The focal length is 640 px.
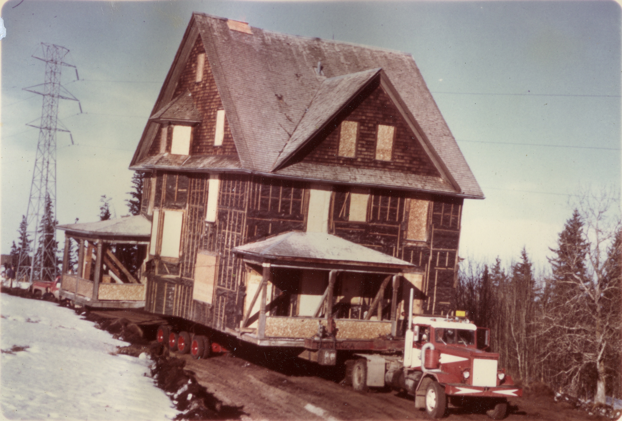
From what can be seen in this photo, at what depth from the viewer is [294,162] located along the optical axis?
24266 millimetres

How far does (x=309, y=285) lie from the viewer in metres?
24.4

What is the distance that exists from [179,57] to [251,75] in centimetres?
422

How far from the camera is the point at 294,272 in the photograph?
79.4ft

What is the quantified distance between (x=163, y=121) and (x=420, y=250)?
39.9 feet

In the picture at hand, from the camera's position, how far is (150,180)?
31.5m

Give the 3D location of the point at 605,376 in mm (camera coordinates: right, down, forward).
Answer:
(16583, 9348, 36062)

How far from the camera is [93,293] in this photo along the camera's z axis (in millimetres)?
27531

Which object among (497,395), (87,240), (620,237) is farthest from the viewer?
(620,237)

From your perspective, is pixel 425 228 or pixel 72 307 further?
pixel 72 307

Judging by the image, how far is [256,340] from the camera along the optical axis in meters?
21.1

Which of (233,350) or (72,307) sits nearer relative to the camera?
(233,350)

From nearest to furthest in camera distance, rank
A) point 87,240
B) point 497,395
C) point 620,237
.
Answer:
1. point 497,395
2. point 87,240
3. point 620,237

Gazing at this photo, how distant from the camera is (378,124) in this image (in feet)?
83.6

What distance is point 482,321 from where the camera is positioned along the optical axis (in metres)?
48.7

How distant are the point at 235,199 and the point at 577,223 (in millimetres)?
29485

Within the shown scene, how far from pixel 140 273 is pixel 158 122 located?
7252mm

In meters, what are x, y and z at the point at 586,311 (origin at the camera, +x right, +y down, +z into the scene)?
(15.59, 5.74, 36.28)

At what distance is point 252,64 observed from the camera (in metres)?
27.4

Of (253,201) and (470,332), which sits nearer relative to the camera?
(470,332)

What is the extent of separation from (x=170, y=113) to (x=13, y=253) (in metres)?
42.8

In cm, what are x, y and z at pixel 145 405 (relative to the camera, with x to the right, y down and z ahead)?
(-416, 494, 1614)

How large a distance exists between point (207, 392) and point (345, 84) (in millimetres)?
13594
